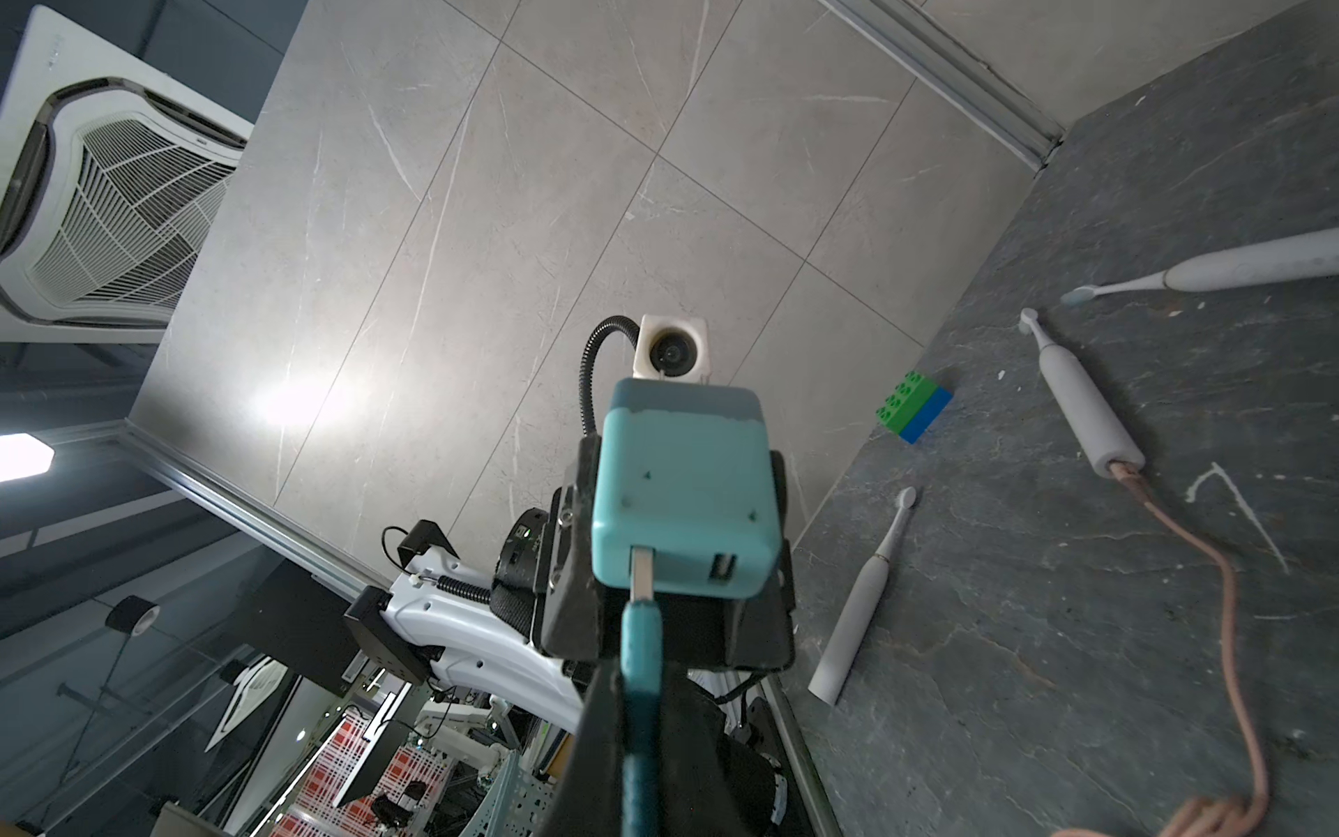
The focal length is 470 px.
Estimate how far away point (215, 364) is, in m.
0.688
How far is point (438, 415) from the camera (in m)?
0.701
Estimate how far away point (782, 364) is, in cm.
68.4
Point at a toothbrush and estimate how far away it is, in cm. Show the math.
Location: (867, 591)
Endpoints: (820, 698), (911, 487)
Apparent span = sqrt((911 - 820)^2 + (698 - 487)^2) = 230 px
Actual span: about 20.9 cm
Depth = focal length * actual span / apparent span = 470 * 20.9 / 230 = 42.7 cm
